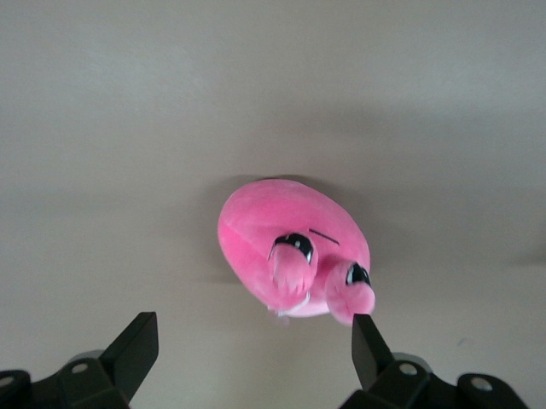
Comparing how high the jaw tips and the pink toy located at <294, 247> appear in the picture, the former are lower.
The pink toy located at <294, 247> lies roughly 12.3 centimeters from the fingertips.
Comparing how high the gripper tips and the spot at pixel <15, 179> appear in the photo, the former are lower.
